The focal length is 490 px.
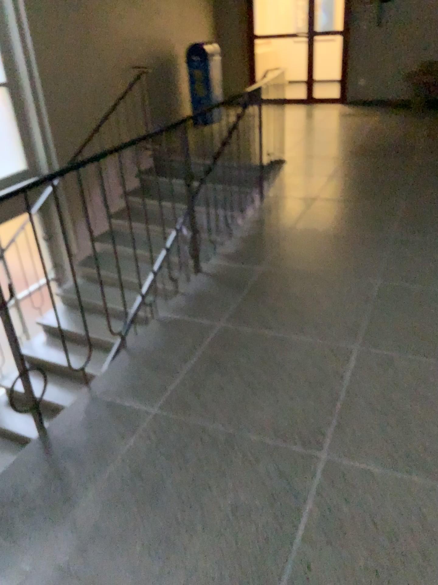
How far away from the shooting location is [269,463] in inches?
67.4

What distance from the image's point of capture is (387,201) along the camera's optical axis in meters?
3.99

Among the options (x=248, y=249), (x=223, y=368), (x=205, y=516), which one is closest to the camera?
(x=205, y=516)

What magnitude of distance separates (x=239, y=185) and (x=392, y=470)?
9.30 ft

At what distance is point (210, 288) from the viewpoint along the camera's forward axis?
2879 millimetres

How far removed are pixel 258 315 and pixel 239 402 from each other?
0.68 m

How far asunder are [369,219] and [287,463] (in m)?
2.43

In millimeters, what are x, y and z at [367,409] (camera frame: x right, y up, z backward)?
(581, -478, -1916)

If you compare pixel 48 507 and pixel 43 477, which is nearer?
pixel 48 507

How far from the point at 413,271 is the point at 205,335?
1329 millimetres

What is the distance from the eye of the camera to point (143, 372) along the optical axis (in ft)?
7.34

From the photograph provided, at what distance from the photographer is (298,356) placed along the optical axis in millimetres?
2250

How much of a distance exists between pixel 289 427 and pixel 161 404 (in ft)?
1.74

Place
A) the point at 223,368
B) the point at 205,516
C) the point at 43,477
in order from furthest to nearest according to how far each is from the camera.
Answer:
1. the point at 223,368
2. the point at 43,477
3. the point at 205,516

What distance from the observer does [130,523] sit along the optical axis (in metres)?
1.55

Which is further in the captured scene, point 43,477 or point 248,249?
point 248,249

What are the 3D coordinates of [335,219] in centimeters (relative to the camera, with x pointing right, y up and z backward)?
(89, 50, -373)

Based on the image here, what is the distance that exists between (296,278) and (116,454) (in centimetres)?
154

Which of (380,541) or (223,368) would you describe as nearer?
(380,541)

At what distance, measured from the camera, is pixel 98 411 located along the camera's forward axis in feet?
6.67

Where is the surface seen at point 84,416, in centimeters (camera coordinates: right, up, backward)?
(-55, -53, -202)

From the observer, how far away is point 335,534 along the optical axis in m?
1.46

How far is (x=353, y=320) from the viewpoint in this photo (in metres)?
2.48
